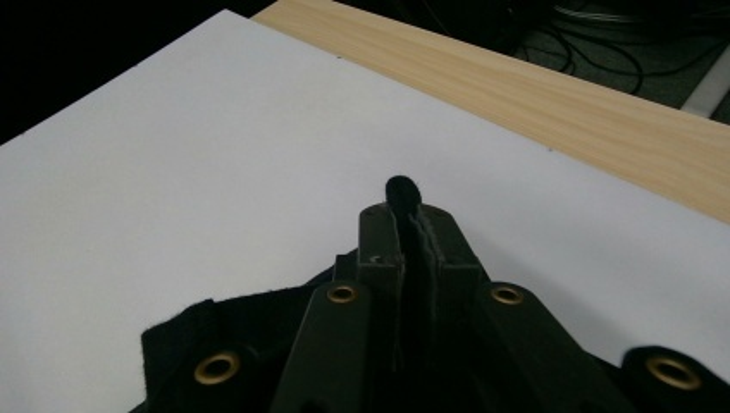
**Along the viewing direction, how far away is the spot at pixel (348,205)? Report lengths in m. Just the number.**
0.24

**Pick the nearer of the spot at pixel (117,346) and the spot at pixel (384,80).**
spot at pixel (117,346)

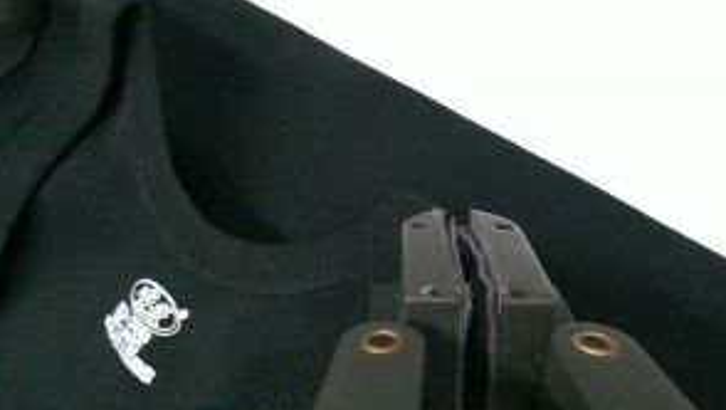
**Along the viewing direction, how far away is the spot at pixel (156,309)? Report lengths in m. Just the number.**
0.18

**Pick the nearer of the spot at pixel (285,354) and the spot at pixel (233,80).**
spot at pixel (285,354)

